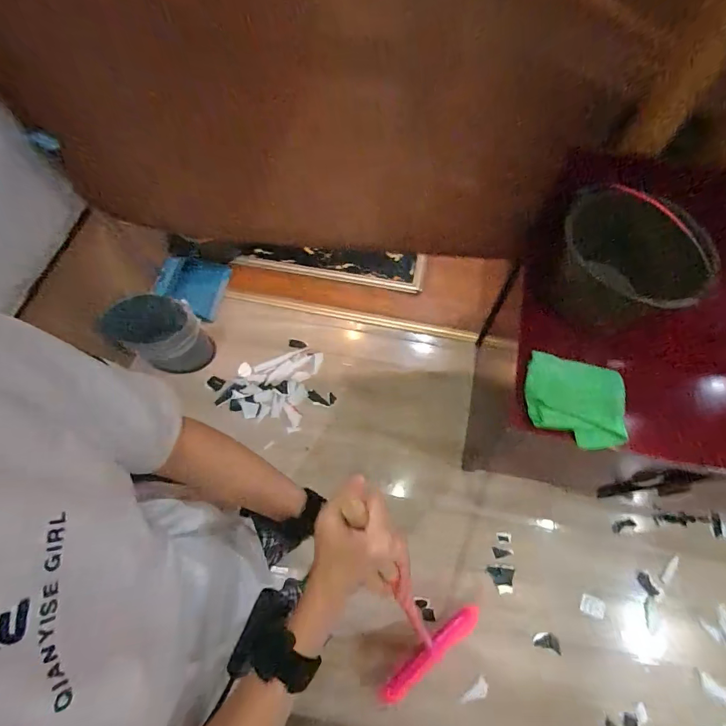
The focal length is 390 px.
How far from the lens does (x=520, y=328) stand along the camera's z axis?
130.0 cm

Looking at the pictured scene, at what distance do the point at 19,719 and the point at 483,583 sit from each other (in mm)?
1201

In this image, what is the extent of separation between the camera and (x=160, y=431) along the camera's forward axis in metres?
0.360

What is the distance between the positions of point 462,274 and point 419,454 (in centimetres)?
64.3

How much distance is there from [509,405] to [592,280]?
0.464 metres

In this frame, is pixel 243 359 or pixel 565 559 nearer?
pixel 565 559

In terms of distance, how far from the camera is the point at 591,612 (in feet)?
3.518

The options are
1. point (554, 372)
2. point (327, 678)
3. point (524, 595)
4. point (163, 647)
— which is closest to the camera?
point (163, 647)

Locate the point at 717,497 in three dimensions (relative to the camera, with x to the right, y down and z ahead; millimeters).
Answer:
(1023, 385, 1048)

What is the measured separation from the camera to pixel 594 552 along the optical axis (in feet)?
3.719

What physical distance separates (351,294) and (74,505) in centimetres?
135.9

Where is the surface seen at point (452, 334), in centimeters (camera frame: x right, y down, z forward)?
(34.4, -11.1, 144.5)

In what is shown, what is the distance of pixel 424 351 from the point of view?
4.781 ft

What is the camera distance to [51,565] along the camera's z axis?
20.7 cm

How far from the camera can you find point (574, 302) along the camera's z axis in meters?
1.145

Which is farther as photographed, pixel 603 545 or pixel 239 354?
pixel 239 354

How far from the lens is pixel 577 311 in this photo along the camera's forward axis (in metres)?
1.146

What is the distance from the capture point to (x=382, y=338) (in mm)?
1493

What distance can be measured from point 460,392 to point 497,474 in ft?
1.021

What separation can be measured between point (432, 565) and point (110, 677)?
101.1cm

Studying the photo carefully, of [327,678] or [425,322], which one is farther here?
[425,322]

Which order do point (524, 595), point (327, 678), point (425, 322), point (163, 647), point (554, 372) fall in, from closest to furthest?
point (163, 647), point (554, 372), point (327, 678), point (524, 595), point (425, 322)

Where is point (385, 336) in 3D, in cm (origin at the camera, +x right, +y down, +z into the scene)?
(9.2, -10.7, 149.5)
